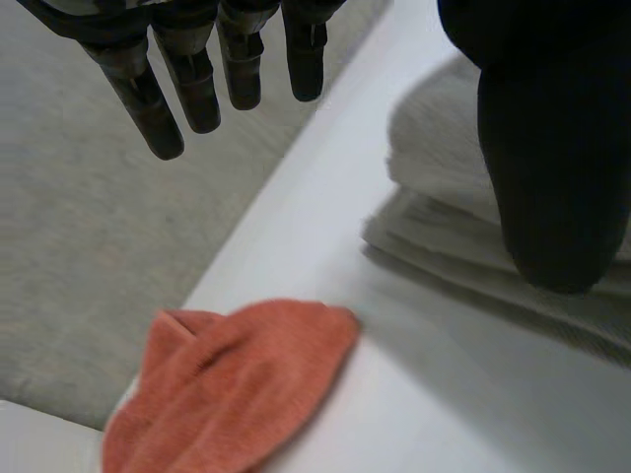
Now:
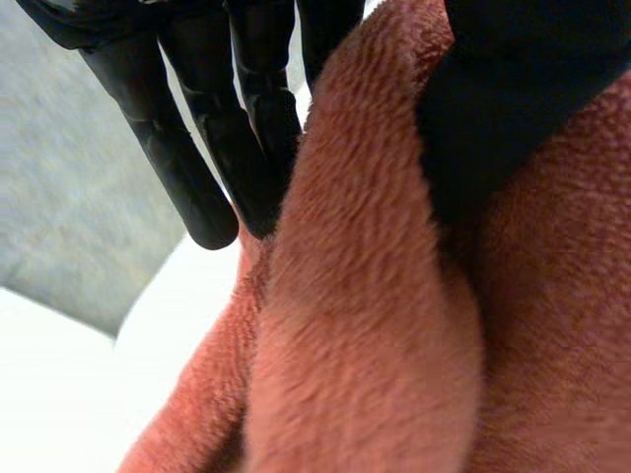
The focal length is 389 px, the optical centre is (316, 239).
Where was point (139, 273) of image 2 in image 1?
[121, 377]
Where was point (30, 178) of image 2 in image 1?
[32, 319]
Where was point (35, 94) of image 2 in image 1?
[34, 259]
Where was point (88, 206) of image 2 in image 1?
[77, 332]
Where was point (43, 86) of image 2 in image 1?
[39, 252]
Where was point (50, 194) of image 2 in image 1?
[48, 328]
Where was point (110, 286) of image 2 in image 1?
[99, 390]
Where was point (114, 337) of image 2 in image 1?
[103, 431]
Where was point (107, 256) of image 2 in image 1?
[95, 368]
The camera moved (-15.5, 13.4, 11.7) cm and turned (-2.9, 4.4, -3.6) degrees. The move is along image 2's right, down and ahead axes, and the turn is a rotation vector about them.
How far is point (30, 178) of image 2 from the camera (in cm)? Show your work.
In image 1: (32, 319)
Lens distortion: small
With the camera's turn undone = (32, 319) rotated by (2.9, -4.4, 3.6) degrees = (-18, 283)
Parallax in y = 283 - 178 = 105 px
Pixels from centre = 283 - 239 = 44 px
Depth = (focal length · move down - pixels from centre · move ahead) / parallax = (389 · 13.4 - 44 · 11.7) / 105 = (5212.6 - 514.8) / 105 = 4697.8 / 105 = 44.7 cm
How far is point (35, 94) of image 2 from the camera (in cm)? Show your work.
In image 1: (34, 259)
Lens distortion: small
With the camera's turn undone = (34, 259) rotated by (2.9, -4.4, 3.6) degrees = (-14, 220)
Parallax in y = 220 - 94 = 126 px
Pixels from centre = 220 - 239 = -19 px
Depth = (focal length · move down - pixels from centre · move ahead) / parallax = (389 · 13.4 - (-19) · 11.7) / 126 = (5212.6 - (-222.3)) / 126 = 5434.9 / 126 = 43.1 cm
